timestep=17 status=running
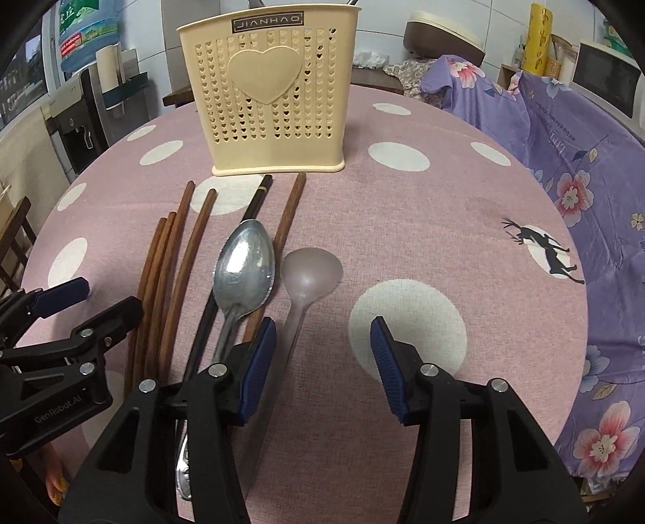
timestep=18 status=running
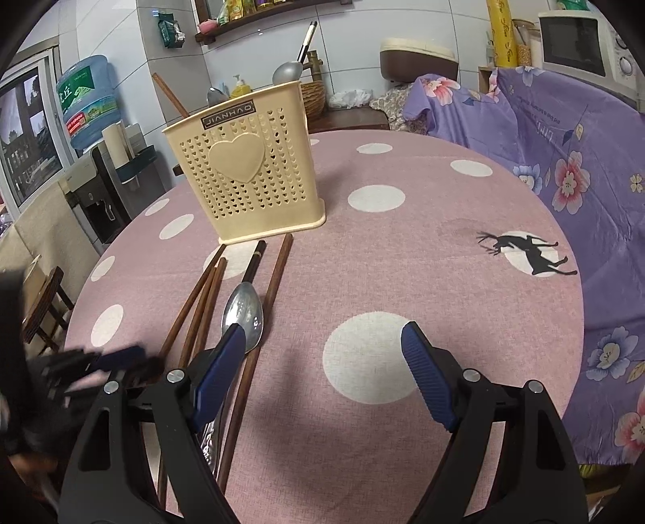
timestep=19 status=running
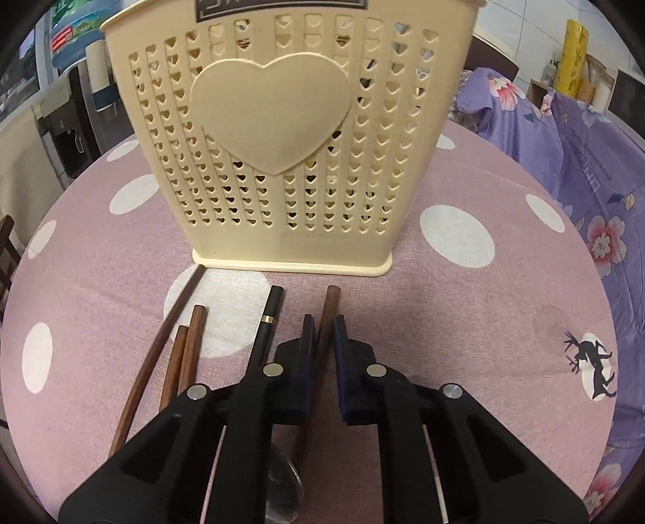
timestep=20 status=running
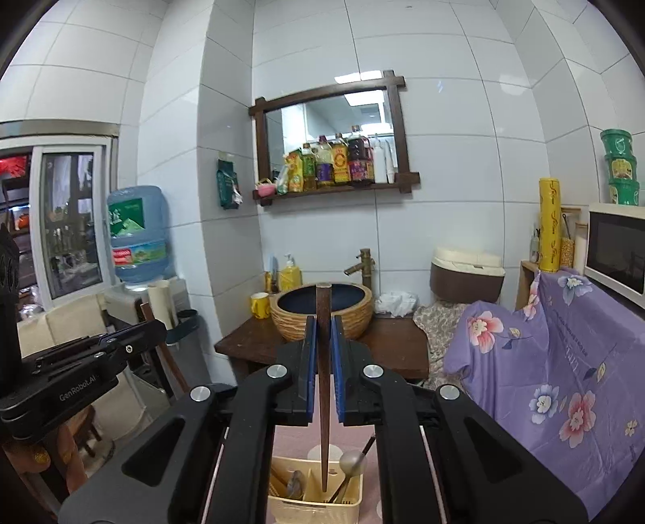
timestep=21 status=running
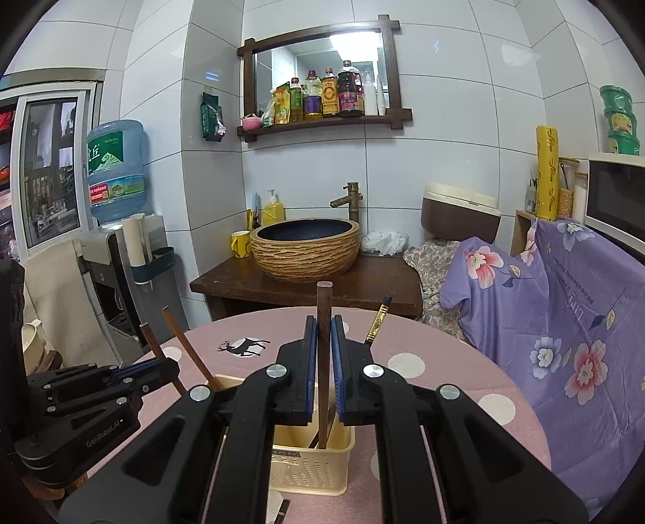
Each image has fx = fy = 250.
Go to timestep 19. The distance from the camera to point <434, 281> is 15.2 cm.
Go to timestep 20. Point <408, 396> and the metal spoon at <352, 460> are 26.4 cm apart.
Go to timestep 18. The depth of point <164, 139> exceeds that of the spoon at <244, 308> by 59.5 cm.
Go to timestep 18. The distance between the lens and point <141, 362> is 14.9 cm.
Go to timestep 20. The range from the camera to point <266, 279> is 122.4 cm.
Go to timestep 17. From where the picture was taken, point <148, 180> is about 22.9 cm away.
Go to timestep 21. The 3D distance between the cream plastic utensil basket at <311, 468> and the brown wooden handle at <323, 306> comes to 16.3 cm.
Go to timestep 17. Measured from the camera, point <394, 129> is 30.5 cm away.
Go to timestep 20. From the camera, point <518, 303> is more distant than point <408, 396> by 83.3 cm.
